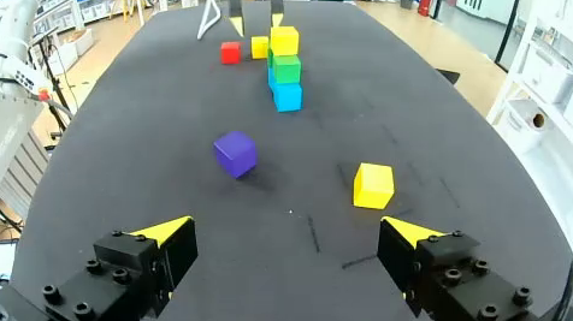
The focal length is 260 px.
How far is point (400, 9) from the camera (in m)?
3.626
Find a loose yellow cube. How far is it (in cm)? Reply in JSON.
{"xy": [373, 185], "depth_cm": 20.7}
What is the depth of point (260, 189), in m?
0.233
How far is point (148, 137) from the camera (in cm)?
27.4
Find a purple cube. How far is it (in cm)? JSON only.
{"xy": [235, 153], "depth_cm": 22.6}
